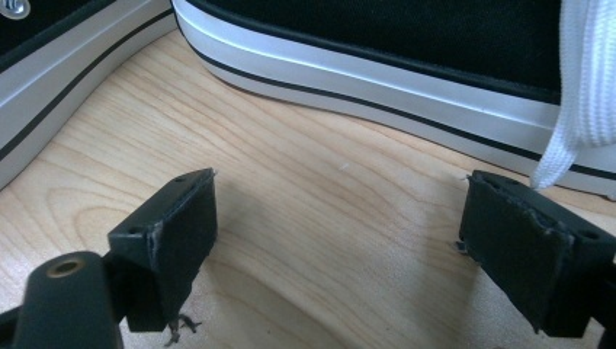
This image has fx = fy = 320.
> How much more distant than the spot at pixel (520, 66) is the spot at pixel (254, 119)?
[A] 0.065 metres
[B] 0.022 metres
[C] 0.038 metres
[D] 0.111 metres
[C]
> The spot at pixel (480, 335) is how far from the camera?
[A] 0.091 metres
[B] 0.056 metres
[A]
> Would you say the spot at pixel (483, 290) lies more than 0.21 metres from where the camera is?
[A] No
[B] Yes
[A]
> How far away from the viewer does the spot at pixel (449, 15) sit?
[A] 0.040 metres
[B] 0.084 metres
[B]
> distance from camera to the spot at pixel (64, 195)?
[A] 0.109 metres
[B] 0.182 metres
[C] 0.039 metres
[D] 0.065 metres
[A]
